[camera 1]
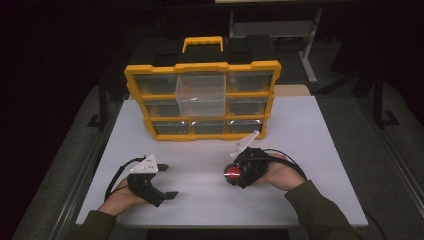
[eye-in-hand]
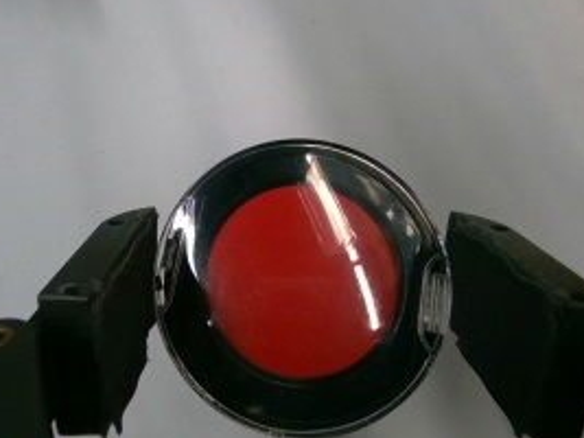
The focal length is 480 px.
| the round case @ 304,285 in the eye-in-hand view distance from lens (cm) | 8.3 |
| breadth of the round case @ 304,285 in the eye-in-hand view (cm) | 5.0 |
